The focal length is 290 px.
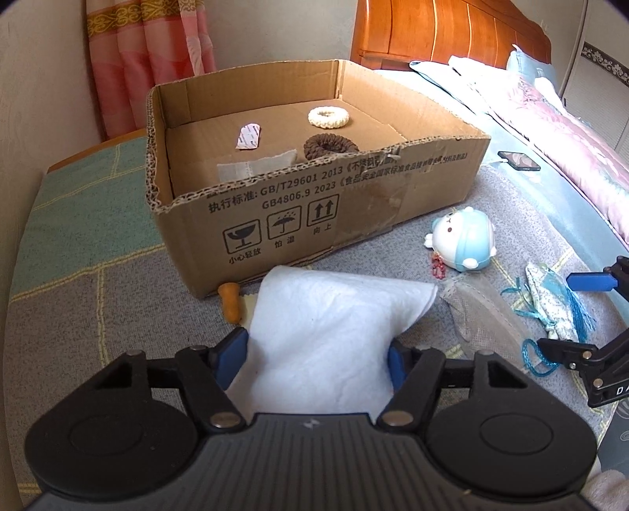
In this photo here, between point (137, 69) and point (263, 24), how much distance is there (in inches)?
24.12

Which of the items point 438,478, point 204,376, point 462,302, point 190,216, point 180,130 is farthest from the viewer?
point 180,130

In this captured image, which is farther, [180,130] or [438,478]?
[180,130]

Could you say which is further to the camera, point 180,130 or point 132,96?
point 132,96

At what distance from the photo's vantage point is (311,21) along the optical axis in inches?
34.59

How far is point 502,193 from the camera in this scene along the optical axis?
0.273 metres

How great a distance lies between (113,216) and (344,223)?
19.8cm

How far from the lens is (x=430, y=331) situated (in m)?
0.171

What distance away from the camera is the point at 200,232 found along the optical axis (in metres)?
0.131

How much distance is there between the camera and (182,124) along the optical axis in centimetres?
29.7

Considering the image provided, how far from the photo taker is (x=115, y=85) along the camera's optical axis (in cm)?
47.9

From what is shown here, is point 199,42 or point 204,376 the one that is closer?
point 204,376

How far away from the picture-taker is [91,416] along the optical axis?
1.93 inches

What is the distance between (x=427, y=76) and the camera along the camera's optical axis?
37.15 inches

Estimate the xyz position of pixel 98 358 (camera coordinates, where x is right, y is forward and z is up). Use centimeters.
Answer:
(-13.3, 14.1, -5.9)

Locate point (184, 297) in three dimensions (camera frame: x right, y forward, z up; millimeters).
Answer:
(-81, 174, -21)

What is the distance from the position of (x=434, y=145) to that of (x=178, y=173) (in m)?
0.200

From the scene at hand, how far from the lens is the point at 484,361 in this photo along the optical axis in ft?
0.263

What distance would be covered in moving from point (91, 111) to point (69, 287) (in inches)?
22.92

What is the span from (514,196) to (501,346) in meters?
0.214

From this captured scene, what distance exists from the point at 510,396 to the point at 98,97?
838mm

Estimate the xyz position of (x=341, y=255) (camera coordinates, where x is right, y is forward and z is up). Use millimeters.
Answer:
(21, 206, 6)

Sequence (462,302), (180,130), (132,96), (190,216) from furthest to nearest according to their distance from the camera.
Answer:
(132,96), (180,130), (462,302), (190,216)
